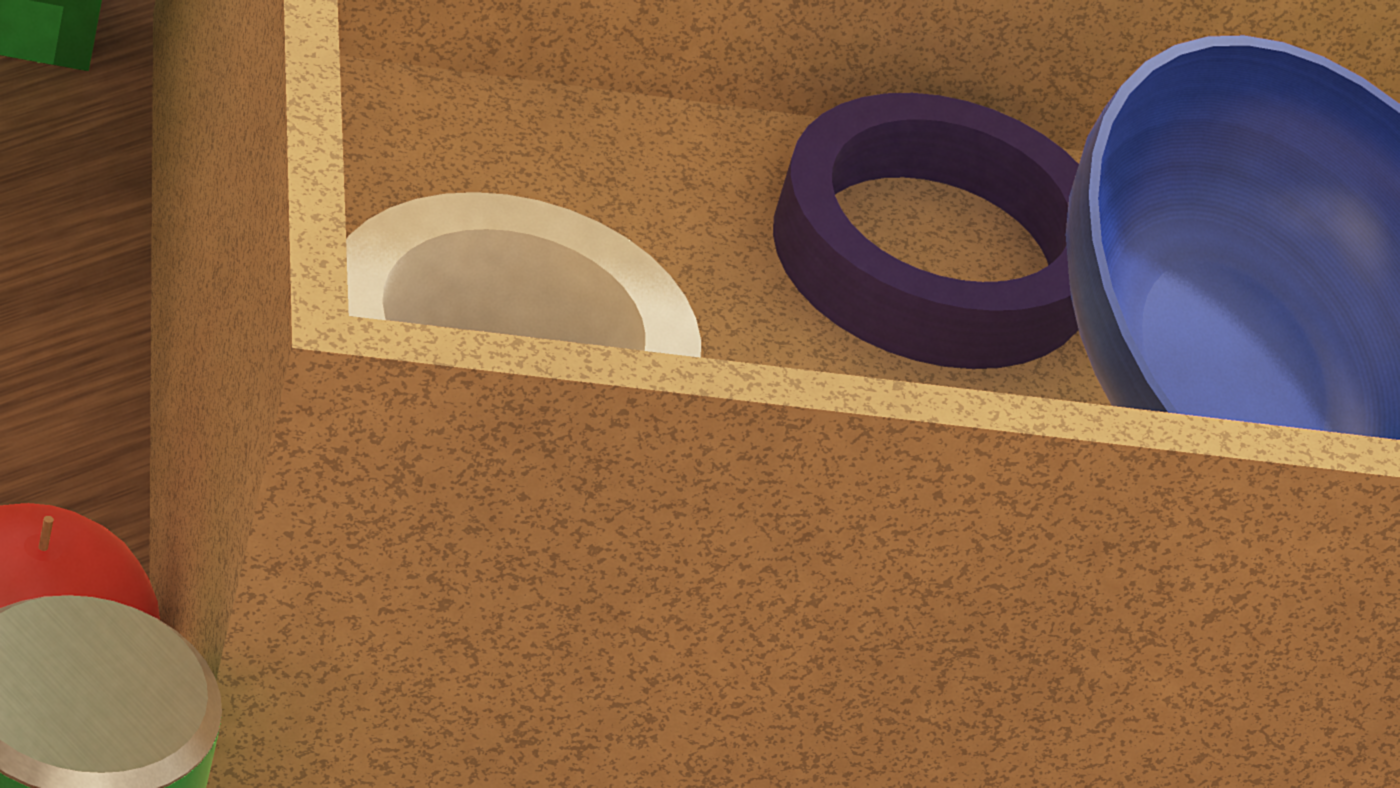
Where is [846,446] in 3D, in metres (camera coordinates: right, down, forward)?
(0.034, 0.012, 1.206)

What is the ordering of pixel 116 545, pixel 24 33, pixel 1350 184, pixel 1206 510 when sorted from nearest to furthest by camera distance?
1. pixel 1206 510
2. pixel 116 545
3. pixel 1350 184
4. pixel 24 33

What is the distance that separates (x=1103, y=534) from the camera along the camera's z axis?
123.2cm

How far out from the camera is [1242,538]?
1.24 m

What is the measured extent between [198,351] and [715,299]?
0.24 m

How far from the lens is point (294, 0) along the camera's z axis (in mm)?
1267

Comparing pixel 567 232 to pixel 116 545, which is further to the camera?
pixel 567 232

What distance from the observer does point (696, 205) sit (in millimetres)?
1593

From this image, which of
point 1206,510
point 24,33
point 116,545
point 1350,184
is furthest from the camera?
point 24,33

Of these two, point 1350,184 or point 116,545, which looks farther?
point 1350,184

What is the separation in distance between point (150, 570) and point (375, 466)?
239 millimetres

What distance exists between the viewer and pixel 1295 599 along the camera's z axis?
4.105 feet

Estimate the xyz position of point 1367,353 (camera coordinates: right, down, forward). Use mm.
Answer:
(185, -11, 1434)

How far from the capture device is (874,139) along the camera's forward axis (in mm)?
1608

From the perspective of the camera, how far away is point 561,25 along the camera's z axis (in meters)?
1.61

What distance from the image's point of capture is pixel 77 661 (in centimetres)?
122.2

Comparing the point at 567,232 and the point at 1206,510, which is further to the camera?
the point at 567,232

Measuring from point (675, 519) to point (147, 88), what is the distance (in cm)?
41.7

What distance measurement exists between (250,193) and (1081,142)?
17.14 inches

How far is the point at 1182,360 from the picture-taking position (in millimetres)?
1396

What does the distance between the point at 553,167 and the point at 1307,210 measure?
26.4 centimetres

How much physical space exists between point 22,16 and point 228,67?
0.21m

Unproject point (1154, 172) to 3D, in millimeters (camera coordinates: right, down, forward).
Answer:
(124, -61, 1411)
